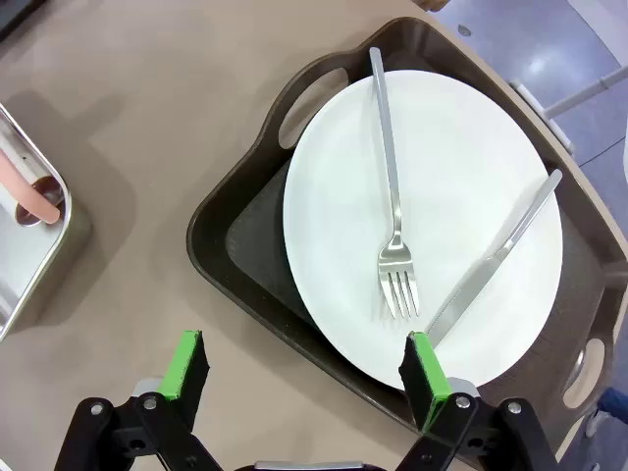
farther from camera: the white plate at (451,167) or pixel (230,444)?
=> The white plate at (451,167)
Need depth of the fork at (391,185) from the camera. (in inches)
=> 9.7in
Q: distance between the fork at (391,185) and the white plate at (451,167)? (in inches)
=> 2.6in
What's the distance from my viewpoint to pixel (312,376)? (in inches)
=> 9.4in
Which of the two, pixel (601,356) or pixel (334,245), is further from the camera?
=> Pixel (601,356)
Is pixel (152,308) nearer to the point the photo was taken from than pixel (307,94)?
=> Yes
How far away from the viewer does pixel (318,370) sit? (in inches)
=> 9.4in
